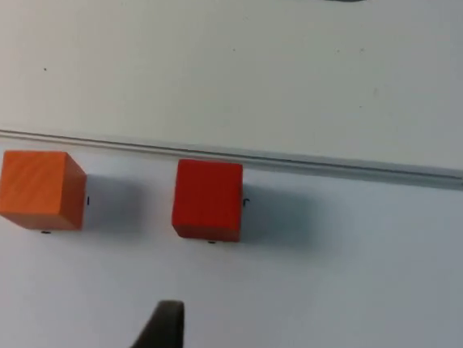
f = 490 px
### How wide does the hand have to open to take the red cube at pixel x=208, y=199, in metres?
0.049

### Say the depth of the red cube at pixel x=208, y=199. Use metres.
0.348

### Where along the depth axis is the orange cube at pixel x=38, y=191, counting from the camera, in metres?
0.364

